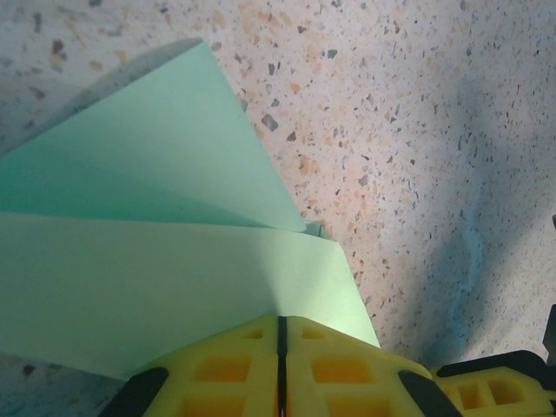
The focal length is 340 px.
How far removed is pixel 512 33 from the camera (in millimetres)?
155

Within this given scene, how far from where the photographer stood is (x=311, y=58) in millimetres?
88

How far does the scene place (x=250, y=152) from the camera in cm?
8.1

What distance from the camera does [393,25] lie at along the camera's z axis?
10.6 centimetres

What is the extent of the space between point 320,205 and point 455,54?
87 mm

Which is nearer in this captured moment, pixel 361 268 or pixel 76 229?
pixel 76 229

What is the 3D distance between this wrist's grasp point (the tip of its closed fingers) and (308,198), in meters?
0.038

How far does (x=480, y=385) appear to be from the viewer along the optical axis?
12.9 cm

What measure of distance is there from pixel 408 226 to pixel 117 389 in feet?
0.348

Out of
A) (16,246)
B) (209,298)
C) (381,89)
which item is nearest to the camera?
(16,246)

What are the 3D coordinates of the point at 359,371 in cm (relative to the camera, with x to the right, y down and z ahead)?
(1.6, 3.3, 6.8)

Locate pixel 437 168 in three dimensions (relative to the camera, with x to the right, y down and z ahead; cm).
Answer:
(6.4, -1.6, 13.4)

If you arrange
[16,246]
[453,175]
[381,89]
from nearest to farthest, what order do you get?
[16,246]
[381,89]
[453,175]

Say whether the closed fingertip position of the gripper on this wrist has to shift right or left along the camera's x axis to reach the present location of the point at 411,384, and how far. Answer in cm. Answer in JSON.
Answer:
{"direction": "right", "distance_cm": 2.2}

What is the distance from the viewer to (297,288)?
96mm

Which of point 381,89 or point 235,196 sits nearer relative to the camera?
point 235,196

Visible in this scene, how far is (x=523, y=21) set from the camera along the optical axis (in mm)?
161

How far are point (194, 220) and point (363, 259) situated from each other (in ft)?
0.208

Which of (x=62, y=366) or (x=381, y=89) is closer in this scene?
(x=62, y=366)

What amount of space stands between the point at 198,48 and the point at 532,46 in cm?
18.5

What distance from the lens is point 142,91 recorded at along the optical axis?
6.5cm

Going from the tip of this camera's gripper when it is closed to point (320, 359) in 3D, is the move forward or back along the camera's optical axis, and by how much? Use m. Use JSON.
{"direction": "back", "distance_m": 0.025}

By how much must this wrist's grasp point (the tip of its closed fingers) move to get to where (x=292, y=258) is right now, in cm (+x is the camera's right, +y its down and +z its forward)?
(0.3, -2.0, 0.0)

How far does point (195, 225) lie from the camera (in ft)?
0.247

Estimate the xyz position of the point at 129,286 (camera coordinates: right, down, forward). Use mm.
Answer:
(-31, 16, 69)

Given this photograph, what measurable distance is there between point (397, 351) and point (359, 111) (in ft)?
0.321

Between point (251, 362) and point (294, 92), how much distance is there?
0.064 metres
